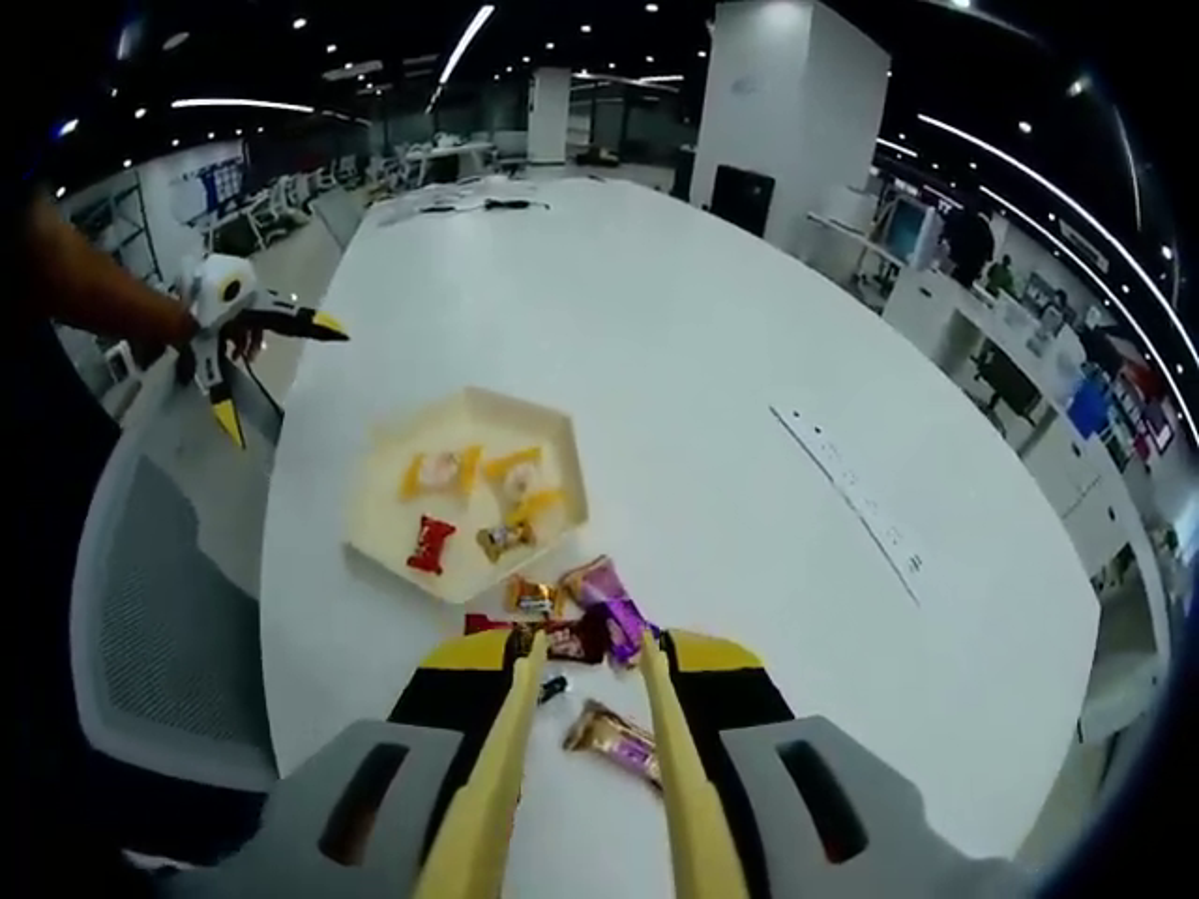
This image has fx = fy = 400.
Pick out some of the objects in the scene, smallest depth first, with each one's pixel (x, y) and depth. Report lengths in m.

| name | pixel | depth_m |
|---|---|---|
| gold wrapped candy | [598, 729] | 0.205 |
| dark red candy bar | [585, 639] | 0.248 |
| purple candy bar | [626, 624] | 0.254 |
| gold wrapped candy | [523, 594] | 0.270 |
| red wrapped candy | [433, 534] | 0.281 |
| gold wrapped candy | [495, 542] | 0.288 |
| beige hexagonal tray | [381, 527] | 0.296 |
| yellow wrapped candy | [534, 504] | 0.306 |
| yellow wrapped candy | [444, 471] | 0.320 |
| yellow wrapped candy | [516, 474] | 0.320 |
| white ruler strip | [896, 542] | 0.325 |
| gray mesh chair | [338, 210] | 0.864 |
| black monitor | [740, 197] | 2.127 |

